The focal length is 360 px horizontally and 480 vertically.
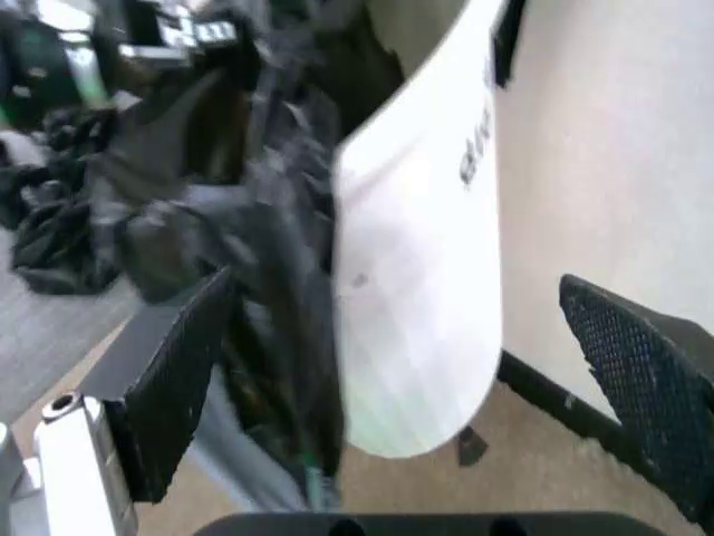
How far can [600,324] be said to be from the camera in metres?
0.100

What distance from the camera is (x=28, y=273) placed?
82.2 centimetres

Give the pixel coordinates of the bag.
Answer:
[280,290]

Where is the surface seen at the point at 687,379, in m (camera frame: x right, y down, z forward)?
(0.068, 0.017, 0.073)

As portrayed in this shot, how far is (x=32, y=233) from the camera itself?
83.3 cm

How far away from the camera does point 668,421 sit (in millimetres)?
79

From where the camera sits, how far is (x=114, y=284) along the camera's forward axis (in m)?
0.838

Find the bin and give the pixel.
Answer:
(418, 257)

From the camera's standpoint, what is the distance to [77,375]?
70.6 cm

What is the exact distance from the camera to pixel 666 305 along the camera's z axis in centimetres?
37.7

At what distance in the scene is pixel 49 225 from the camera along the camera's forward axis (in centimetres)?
83.9

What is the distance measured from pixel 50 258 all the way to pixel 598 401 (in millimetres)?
1111

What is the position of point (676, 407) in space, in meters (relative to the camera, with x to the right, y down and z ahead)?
(0.069, 0.022, 0.076)
